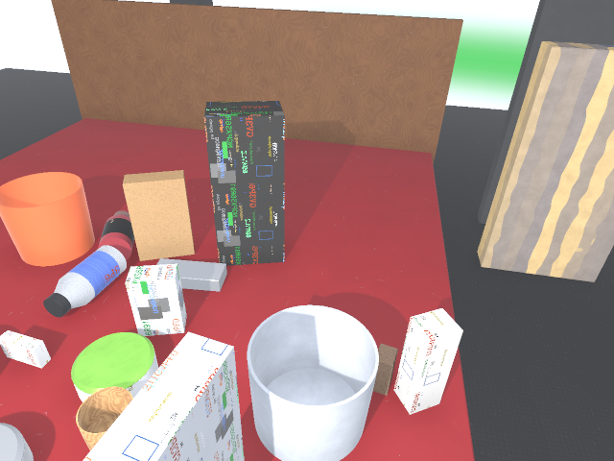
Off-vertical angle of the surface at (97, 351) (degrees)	90°
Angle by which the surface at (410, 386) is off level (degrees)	90°
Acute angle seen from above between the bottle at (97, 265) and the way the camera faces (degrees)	16°
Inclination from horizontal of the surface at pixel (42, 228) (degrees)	87°
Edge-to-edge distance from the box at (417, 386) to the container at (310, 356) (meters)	0.04 m
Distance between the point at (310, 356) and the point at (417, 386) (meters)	0.13 m
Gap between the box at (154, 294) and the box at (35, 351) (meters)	0.10 m
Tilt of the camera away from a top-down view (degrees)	57°
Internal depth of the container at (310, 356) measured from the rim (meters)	0.09 m
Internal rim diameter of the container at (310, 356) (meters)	0.12 m
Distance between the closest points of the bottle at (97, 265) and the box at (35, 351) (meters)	0.05 m
